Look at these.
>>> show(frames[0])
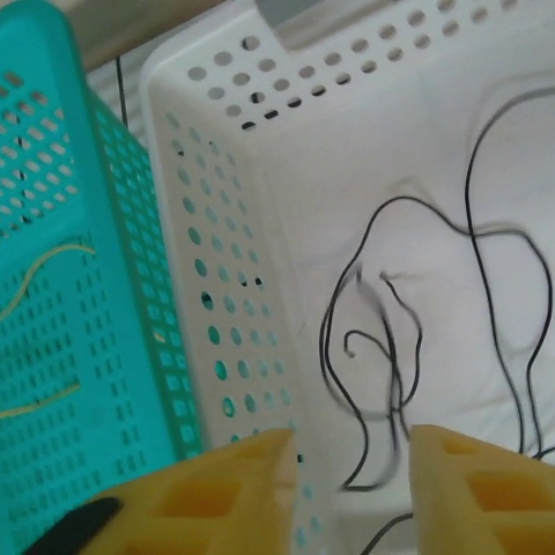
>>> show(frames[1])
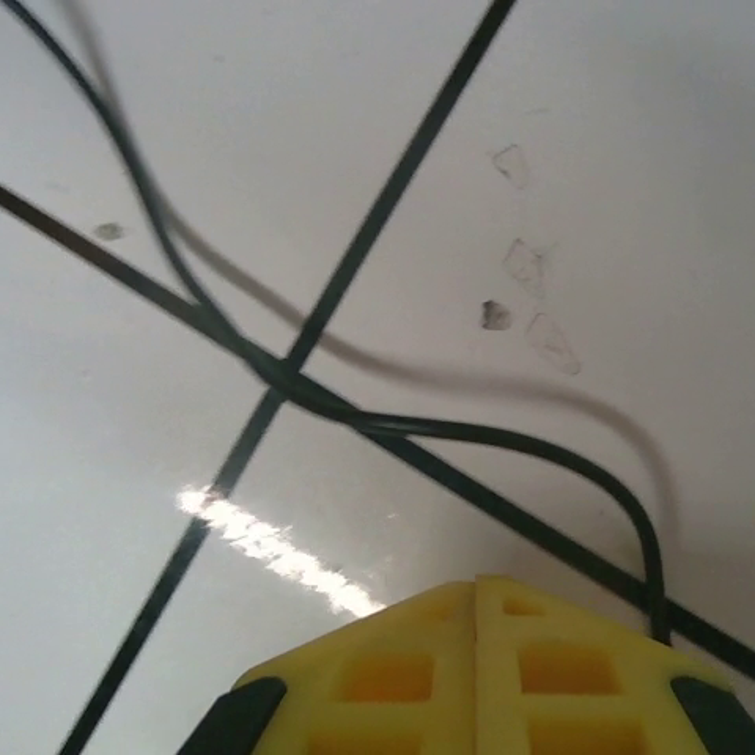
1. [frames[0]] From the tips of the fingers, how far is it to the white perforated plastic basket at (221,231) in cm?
Approx. 14.7 cm
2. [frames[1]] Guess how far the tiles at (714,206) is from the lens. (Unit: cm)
Approx. 9.8 cm
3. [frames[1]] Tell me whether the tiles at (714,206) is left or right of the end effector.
Right
